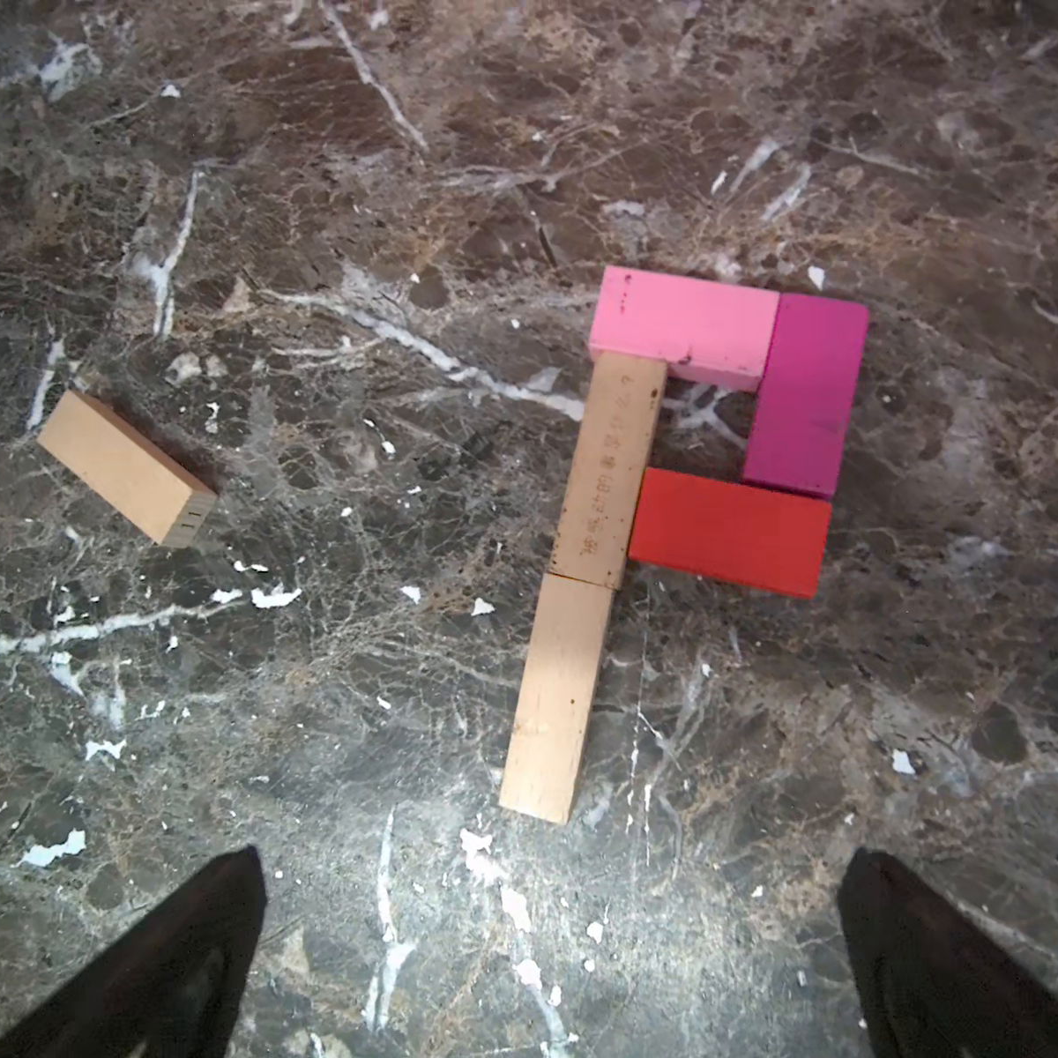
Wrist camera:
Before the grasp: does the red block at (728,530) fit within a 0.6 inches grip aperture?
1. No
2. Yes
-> 1
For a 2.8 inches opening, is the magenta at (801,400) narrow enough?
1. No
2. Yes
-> 2
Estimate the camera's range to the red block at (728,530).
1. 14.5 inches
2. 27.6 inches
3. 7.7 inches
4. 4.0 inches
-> 3
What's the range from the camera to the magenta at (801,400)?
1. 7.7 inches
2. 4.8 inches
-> 1
